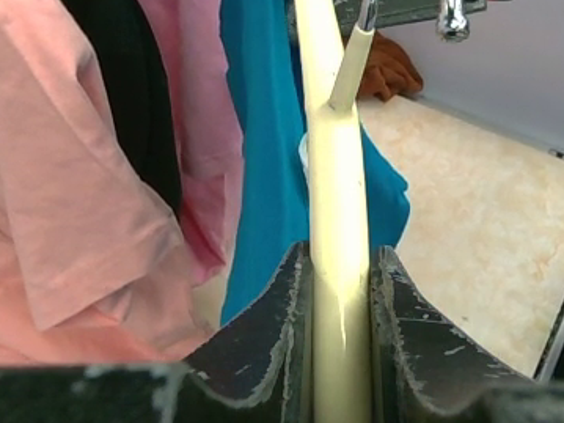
the spot at pixel (357, 51) or the spot at pixel (481, 71) farther away = The spot at pixel (481, 71)
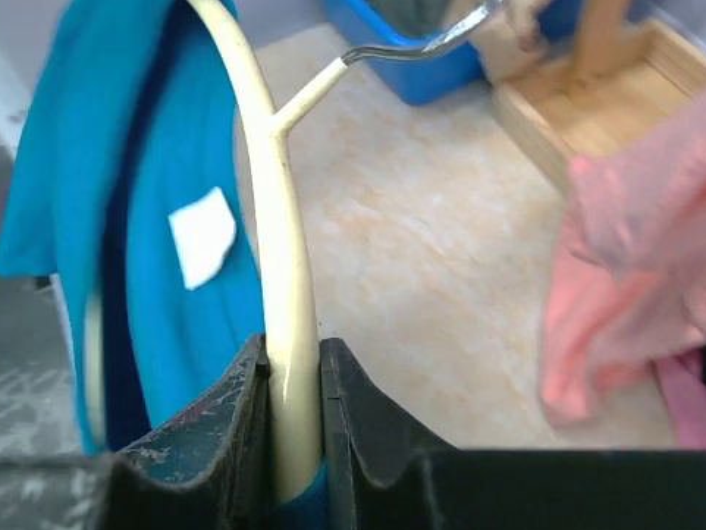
the spot at pixel (216, 294) or the spot at pixel (499, 360) farther away = The spot at pixel (499, 360)
